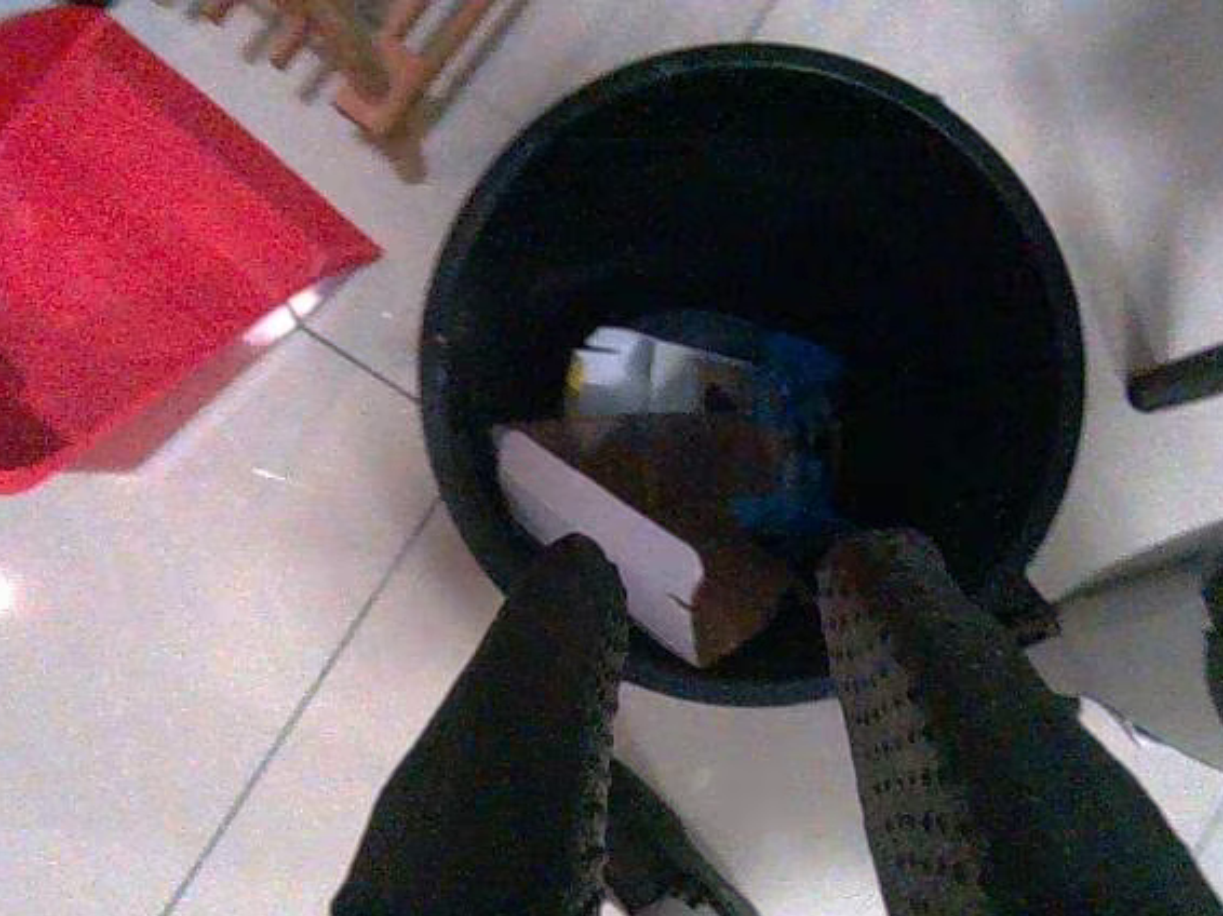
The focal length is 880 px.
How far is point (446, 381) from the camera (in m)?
0.338
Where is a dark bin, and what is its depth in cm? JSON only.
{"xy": [785, 189], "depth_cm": 42.5}
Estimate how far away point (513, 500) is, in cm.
38.0
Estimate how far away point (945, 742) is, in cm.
6.7
